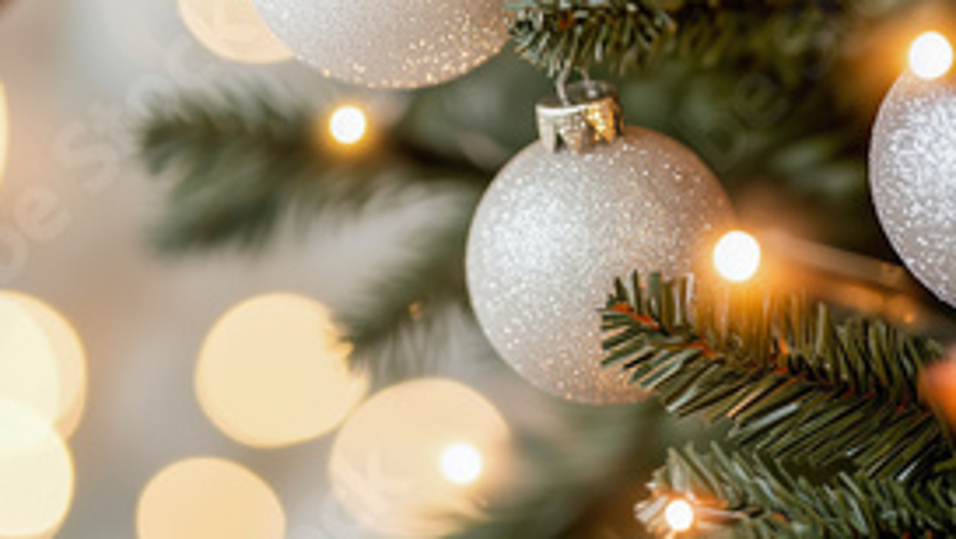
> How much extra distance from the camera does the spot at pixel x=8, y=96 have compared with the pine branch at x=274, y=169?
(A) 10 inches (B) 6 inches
(B)
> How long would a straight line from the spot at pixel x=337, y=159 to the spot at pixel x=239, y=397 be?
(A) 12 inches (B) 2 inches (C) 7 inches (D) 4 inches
(C)
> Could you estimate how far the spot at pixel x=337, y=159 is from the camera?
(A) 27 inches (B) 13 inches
(A)
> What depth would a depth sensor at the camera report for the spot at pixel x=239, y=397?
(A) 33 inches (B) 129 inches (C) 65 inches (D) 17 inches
(A)
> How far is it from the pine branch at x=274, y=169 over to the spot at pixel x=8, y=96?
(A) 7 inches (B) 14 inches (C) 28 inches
(A)
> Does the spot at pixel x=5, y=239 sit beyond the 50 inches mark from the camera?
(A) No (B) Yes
(A)
